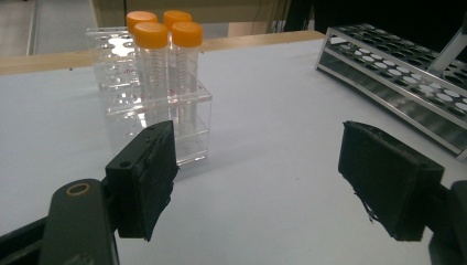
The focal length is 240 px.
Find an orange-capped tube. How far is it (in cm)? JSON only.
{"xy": [137, 17], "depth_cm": 16.4}
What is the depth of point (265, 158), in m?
0.25
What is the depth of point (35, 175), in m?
0.20
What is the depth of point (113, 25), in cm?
132.1
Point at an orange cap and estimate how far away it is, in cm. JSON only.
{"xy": [150, 30], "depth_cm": 15.0}
